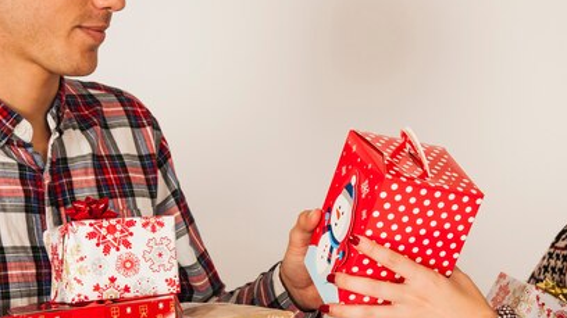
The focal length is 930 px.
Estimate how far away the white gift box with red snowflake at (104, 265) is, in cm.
120.9
